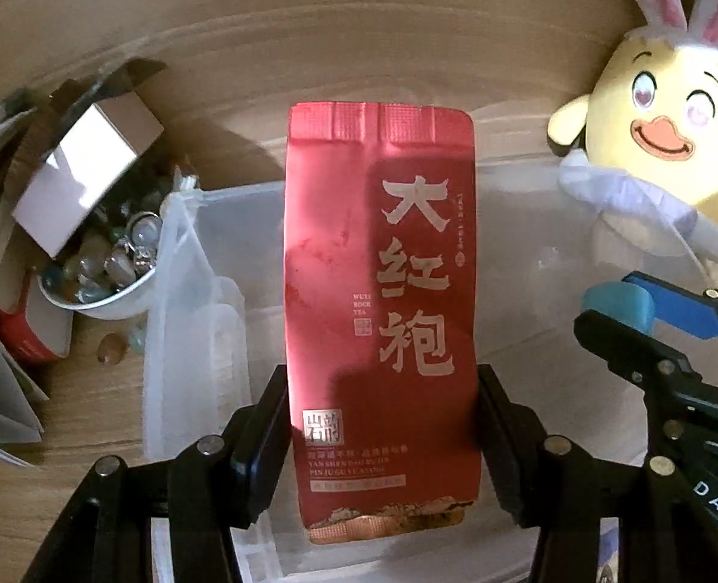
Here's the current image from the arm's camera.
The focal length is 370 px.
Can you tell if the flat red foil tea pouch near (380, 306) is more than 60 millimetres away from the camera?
yes
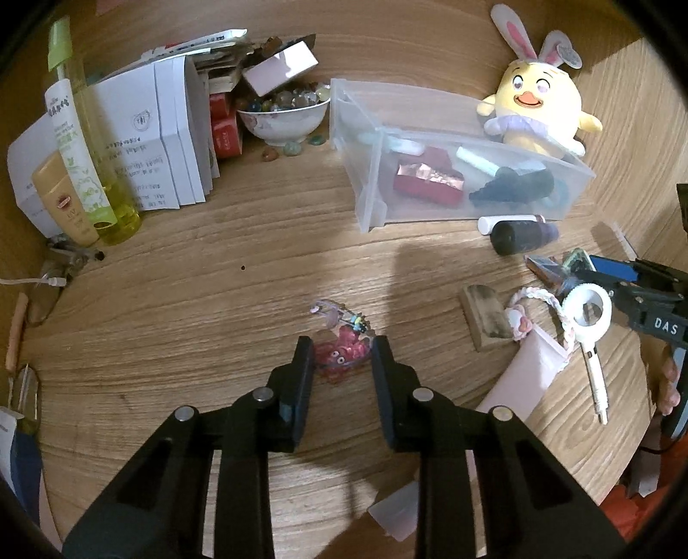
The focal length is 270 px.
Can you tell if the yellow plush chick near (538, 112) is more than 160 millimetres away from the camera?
yes
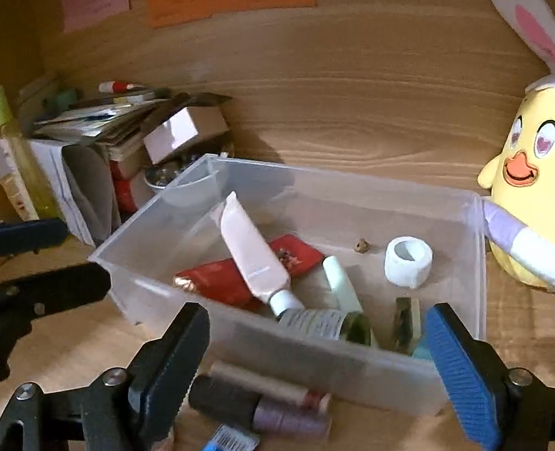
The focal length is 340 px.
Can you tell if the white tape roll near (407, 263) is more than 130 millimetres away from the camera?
yes
